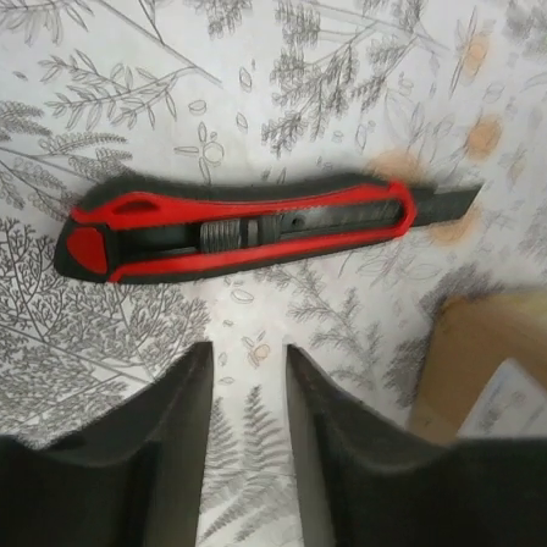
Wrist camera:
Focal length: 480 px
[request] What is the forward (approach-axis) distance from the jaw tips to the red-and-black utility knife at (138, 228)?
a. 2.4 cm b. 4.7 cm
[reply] b
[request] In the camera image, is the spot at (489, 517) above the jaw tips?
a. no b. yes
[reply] a
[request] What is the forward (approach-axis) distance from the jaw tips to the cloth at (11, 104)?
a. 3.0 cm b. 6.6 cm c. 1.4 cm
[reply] b
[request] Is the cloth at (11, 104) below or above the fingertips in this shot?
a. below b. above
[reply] b
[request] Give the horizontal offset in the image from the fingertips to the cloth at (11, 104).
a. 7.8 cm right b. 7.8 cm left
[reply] b
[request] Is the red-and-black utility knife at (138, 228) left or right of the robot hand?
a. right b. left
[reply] b
